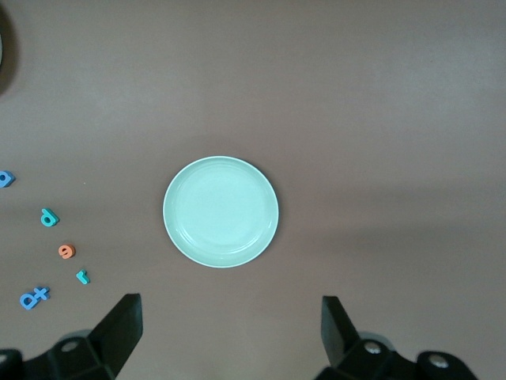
width of the blue plate - 0.198 meters
the blue plate depth estimate - 0.542 meters
